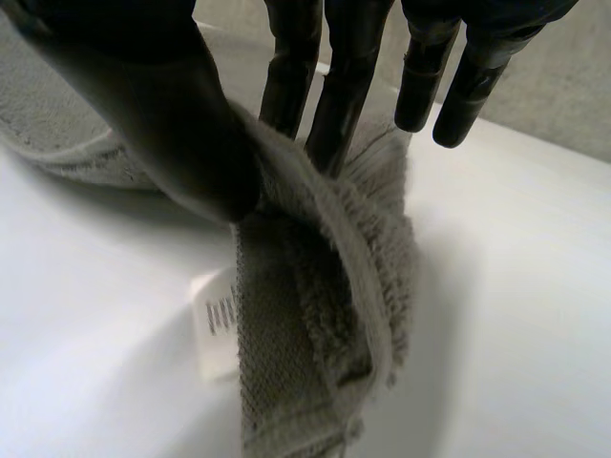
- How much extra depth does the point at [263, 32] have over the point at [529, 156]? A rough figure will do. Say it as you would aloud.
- twenty-eight centimetres
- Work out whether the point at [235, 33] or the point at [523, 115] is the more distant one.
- the point at [235, 33]
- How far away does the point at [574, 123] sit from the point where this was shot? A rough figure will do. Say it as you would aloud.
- fifty-two centimetres
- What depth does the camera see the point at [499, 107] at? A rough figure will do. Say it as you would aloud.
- fifty-six centimetres
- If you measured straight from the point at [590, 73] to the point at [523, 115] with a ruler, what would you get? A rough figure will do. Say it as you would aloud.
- nine centimetres
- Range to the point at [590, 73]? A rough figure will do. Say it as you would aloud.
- forty-nine centimetres
